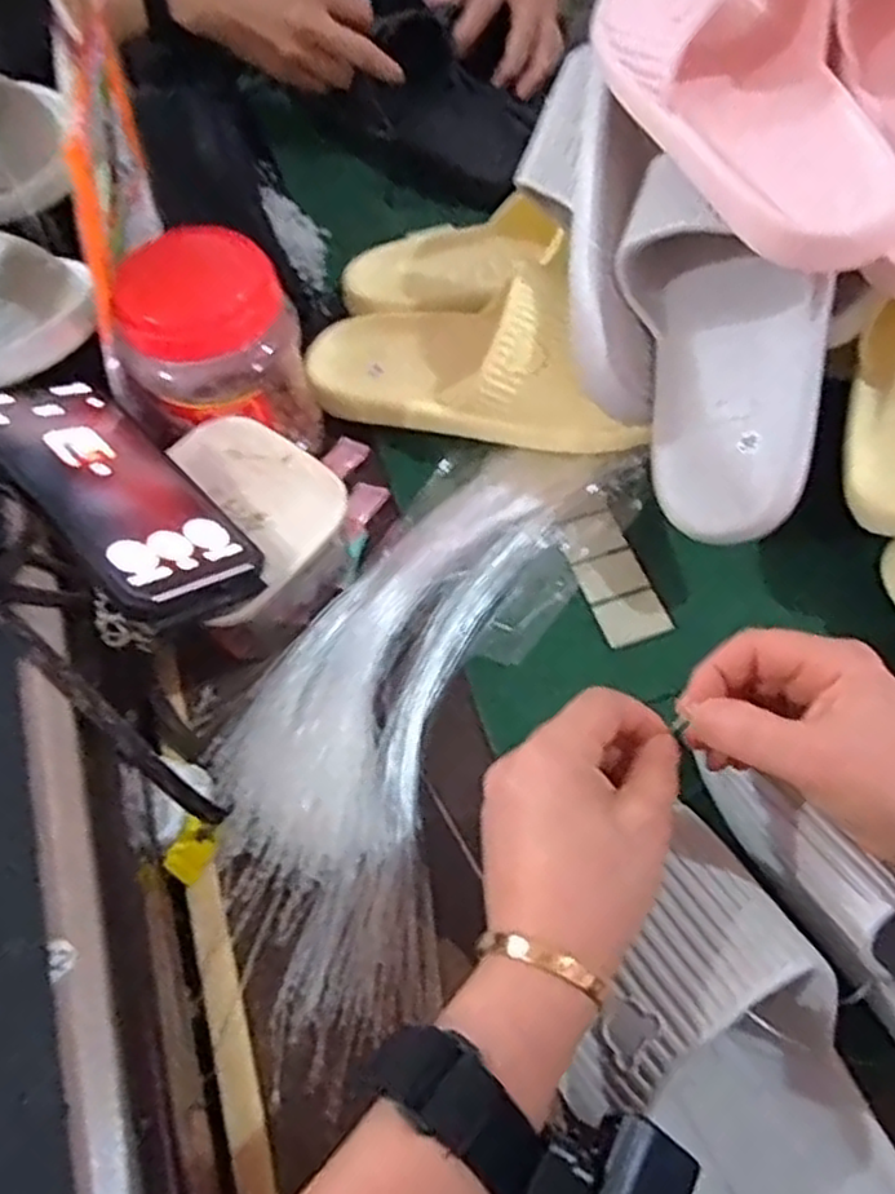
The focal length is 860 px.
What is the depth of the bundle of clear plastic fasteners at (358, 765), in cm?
45.9
